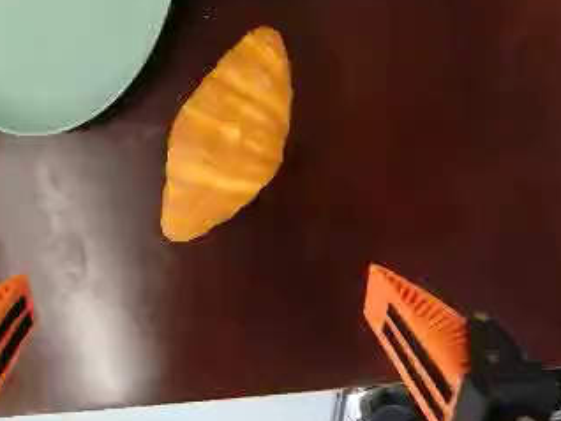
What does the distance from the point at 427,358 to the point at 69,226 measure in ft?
0.93

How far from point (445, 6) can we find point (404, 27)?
0.84 inches

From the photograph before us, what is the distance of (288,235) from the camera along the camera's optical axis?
11.11 inches

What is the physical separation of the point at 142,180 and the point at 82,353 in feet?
0.54

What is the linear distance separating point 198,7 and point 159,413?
127.6 centimetres

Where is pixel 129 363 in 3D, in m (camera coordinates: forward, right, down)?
(0.333, -0.123, 0.125)

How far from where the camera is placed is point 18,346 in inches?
6.09

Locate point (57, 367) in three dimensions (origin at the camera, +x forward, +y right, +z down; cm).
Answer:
(35.3, -19.9, 14.1)

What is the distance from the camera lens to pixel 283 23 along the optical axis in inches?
10.15

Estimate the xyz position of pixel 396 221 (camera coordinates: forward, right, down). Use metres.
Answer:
(0.266, 0.066, 0.006)

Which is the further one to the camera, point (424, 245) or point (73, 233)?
point (73, 233)

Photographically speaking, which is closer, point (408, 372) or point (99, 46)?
point (408, 372)

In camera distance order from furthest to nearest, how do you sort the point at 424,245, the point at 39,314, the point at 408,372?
the point at 39,314 > the point at 424,245 > the point at 408,372

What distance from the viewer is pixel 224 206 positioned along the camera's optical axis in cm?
25.8

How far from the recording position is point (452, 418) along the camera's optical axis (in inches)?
5.23

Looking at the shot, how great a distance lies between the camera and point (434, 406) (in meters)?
0.14

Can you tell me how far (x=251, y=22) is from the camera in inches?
10.30

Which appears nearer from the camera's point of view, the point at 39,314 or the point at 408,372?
the point at 408,372

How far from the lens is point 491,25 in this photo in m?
0.24

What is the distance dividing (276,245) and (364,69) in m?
0.12

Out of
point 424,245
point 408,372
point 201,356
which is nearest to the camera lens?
point 408,372

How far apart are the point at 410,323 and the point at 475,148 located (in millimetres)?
133

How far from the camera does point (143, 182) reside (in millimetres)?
300
